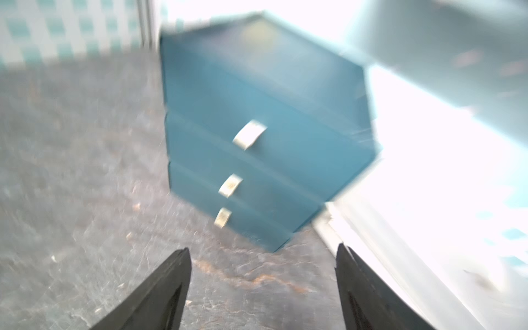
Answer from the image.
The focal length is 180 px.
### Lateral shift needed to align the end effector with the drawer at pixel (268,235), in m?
Right 0.010 m

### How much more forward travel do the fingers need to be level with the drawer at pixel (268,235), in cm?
11.5 cm

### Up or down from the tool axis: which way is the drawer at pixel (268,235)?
Down

